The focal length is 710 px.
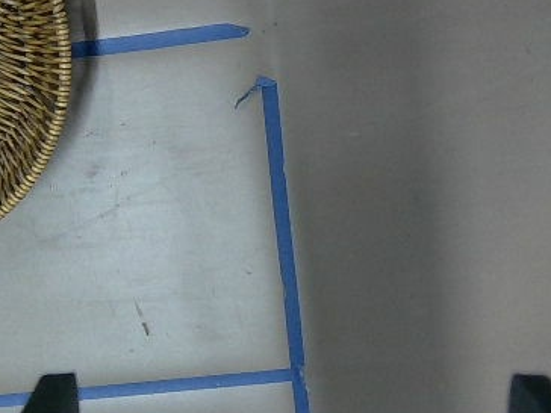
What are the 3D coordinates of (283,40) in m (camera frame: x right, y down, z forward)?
(0.005, -0.101, 0.426)

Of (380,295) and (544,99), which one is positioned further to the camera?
(380,295)

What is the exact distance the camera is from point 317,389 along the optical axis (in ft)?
1.636

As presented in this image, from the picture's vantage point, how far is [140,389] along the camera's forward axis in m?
0.495

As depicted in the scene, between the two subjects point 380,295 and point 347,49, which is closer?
point 347,49

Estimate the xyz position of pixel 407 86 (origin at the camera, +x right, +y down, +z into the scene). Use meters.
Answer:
(0.081, -0.074, 0.437)

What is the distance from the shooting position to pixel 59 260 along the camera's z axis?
46.5 cm

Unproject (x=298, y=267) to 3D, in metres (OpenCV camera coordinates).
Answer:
(0.015, 0.040, 0.471)

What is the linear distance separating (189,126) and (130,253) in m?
0.095

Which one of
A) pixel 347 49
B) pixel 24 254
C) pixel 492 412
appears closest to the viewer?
pixel 347 49

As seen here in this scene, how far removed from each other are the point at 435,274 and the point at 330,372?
98 mm

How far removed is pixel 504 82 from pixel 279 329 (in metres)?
0.215

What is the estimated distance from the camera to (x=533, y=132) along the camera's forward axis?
1.472 feet

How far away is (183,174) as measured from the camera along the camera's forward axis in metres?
0.450

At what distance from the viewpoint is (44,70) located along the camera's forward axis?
40.5 cm

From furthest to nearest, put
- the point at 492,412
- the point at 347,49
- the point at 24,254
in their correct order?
the point at 492,412 > the point at 24,254 > the point at 347,49

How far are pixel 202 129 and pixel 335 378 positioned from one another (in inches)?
7.70

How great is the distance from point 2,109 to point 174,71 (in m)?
0.110

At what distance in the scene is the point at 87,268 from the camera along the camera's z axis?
468 millimetres

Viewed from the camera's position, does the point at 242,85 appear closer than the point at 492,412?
Yes

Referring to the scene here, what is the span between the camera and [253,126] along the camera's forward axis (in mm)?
442

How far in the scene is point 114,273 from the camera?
0.469 metres

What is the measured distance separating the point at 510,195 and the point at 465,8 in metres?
0.123
